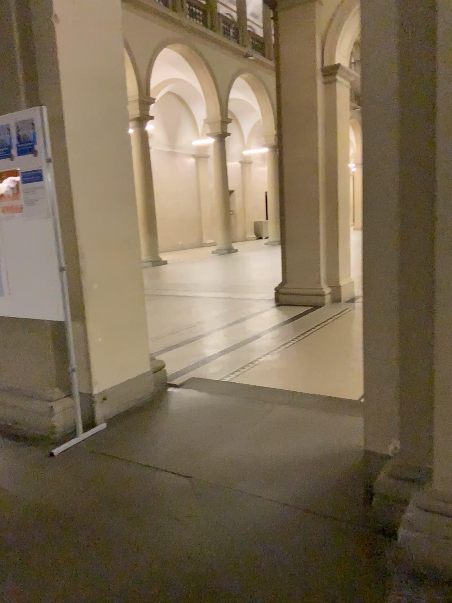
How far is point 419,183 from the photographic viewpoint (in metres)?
1.83

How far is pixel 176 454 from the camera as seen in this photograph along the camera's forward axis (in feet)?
9.05

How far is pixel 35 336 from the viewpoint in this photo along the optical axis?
3.27 meters

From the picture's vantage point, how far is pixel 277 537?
1999 millimetres

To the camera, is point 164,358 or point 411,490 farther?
point 164,358

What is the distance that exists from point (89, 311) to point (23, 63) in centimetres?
152

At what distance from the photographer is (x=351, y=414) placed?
10.4 feet

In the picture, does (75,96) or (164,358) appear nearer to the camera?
(75,96)

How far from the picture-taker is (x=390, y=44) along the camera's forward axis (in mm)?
1944

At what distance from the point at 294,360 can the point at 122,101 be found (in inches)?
96.6

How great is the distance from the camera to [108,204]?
321 cm

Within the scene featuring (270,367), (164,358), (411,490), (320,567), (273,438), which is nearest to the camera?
(320,567)

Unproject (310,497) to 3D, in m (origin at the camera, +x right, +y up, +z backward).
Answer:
(0.39, -0.92, -2.27)

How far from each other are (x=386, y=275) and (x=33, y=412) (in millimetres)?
2373

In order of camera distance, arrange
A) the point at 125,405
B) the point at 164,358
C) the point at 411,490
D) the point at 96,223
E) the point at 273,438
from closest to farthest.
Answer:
the point at 411,490 → the point at 273,438 → the point at 96,223 → the point at 125,405 → the point at 164,358

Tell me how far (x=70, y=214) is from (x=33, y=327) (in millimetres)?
837

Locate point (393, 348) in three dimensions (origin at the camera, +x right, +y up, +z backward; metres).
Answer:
(0.70, -0.22, -2.08)

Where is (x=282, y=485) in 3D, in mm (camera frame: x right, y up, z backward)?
(274, -908, -2383)

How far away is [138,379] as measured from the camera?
3.51 meters

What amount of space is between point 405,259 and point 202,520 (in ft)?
4.51

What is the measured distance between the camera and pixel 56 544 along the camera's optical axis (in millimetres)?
2021

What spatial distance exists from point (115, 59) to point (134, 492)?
257cm
